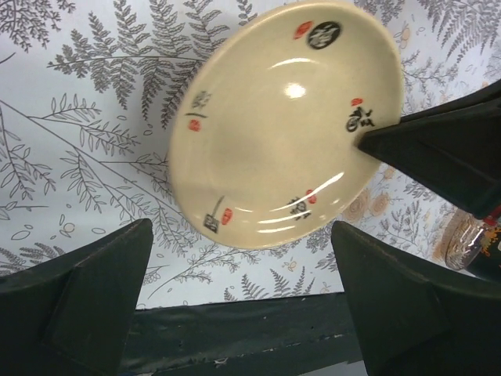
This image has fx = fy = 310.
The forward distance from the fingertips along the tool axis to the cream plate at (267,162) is 2.4 in.
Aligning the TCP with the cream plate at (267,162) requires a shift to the right.
